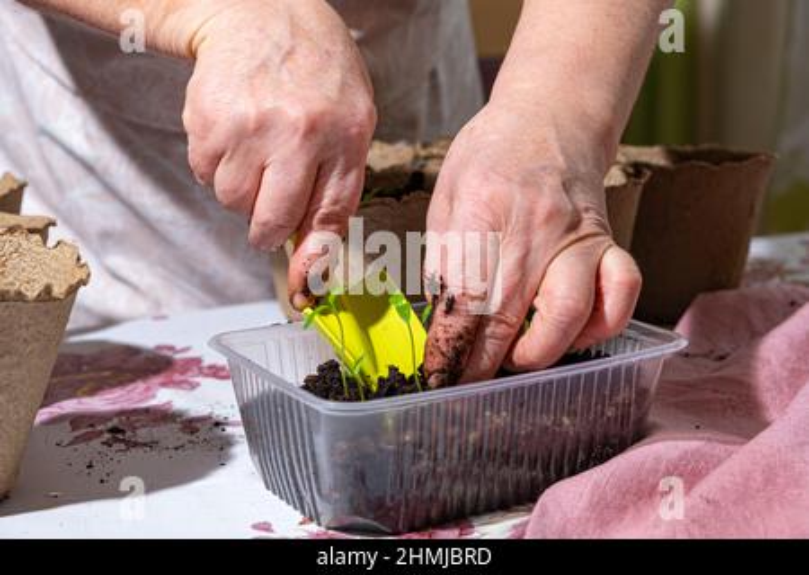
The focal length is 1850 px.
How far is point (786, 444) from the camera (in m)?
0.729
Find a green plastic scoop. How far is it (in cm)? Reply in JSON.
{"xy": [371, 333], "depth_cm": 79.4}
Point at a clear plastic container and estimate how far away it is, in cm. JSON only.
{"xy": [434, 430], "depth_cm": 72.1}
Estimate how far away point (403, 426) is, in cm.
71.5
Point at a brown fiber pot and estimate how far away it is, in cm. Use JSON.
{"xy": [694, 221], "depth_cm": 100.4}
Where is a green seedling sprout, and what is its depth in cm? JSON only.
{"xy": [405, 317], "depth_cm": 77.8}
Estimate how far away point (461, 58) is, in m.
1.192
